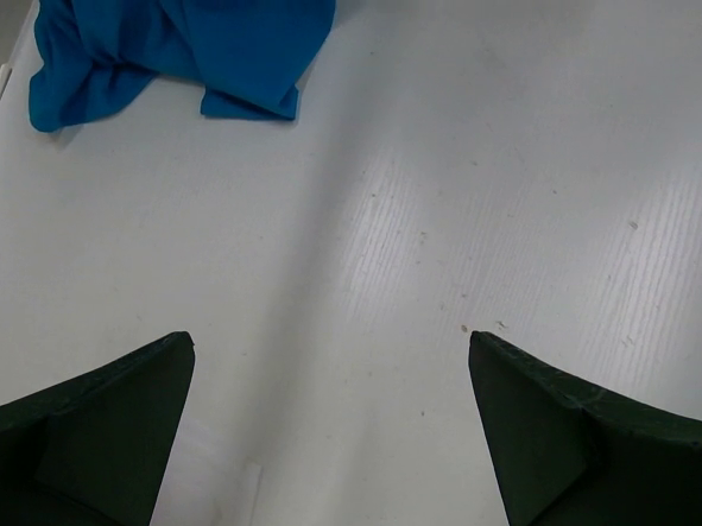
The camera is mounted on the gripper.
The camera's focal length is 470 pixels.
Q1. How far ahead of your fingertips is the cloth located at column 248, row 48, counting only the way the gripper faces? Reply in plain English.
A1. For the fingertips to be even with the cloth located at column 248, row 48, the arm must advance 12.1 in.

Q2. In the left-right direction, how far is the cloth located at column 248, row 48 from the fingers? Reply in plain English.
A2. The left-right offset of the cloth located at column 248, row 48 with respect to the end effector is 2.8 in to the left.

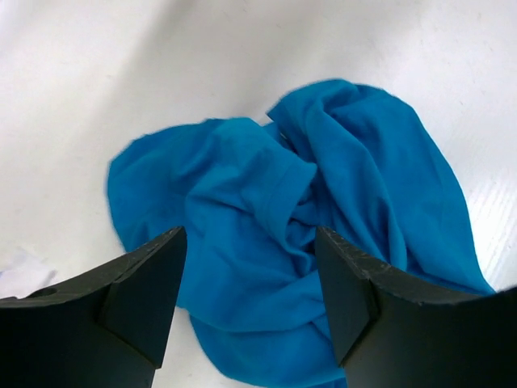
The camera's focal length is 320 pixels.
Q3. How far ahead of your fingertips is the cloth located at column 345, row 159, counting only the way the gripper faces? Reply in plain English.
A3. For the fingertips to be even with the cloth located at column 345, row 159, the arm must advance 2.9 in.

Q4. In the left-right direction, how far is the cloth located at column 345, row 159 from the fingers? Reply in plain English.
A4. The left-right offset of the cloth located at column 345, row 159 with respect to the end effector is 2.5 in to the right.

